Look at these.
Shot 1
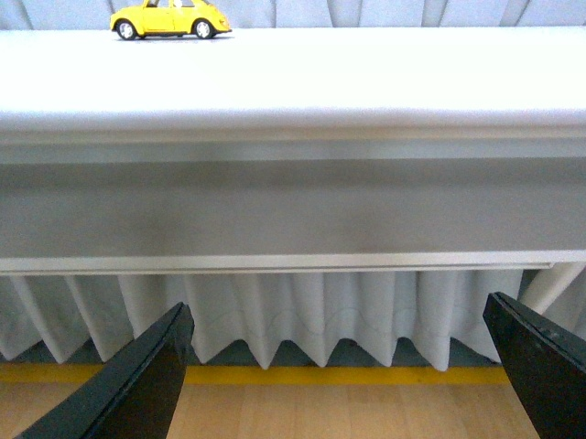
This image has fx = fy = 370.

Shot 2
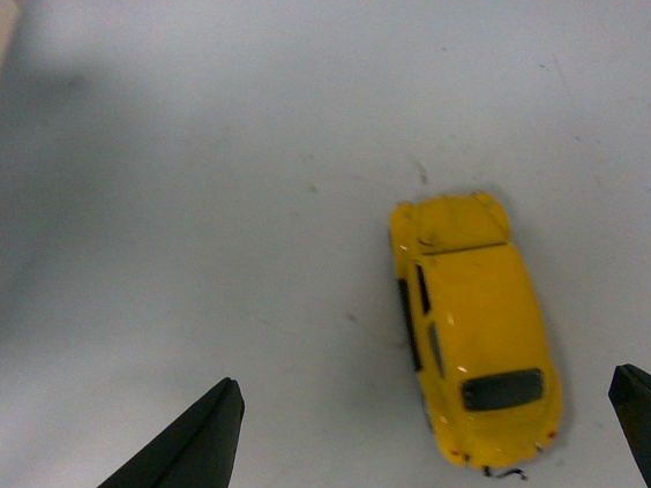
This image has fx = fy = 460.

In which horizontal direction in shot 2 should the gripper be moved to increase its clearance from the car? left
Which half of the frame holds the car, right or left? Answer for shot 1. left
